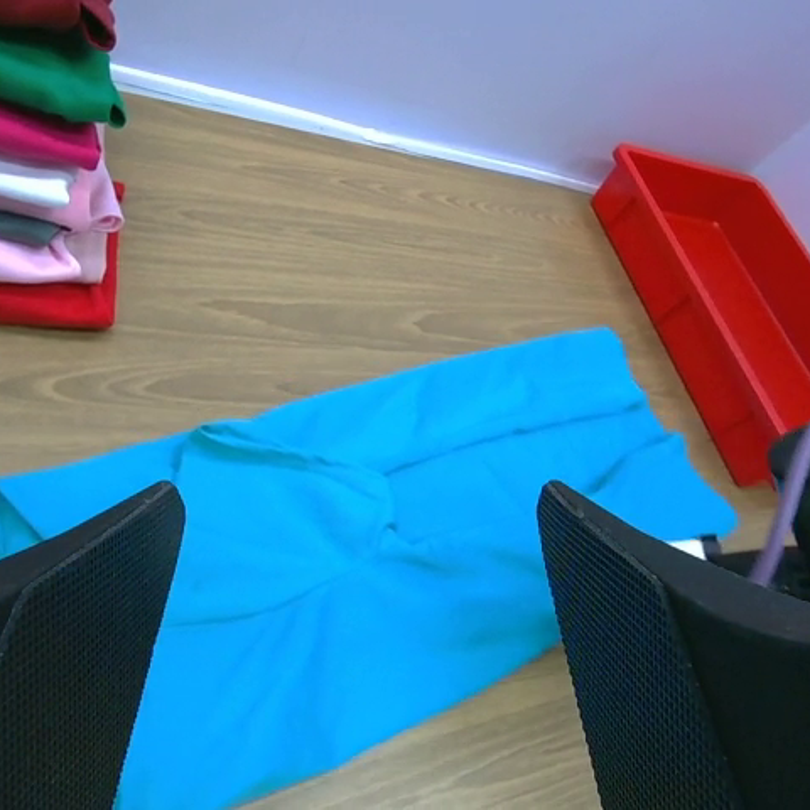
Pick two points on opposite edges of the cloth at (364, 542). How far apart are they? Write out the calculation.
Real size ≈ 23.6 cm
Opposite edges: (325, 394), (412, 724)
Size in the image = √((412 − 325)² + (724 − 394)²) = 341 px
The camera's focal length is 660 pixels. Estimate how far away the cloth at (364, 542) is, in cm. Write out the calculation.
Depth = focal length × real size / size in the image = 660 × 23.6 / 341 = 45.7 cm
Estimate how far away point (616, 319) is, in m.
0.733
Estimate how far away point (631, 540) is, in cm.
10.5
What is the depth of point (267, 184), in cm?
60.4
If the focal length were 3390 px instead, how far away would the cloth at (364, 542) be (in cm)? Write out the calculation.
Depth = focal length × real size / size in the image = 3390 × 23.6 / 341 = 234.6 cm
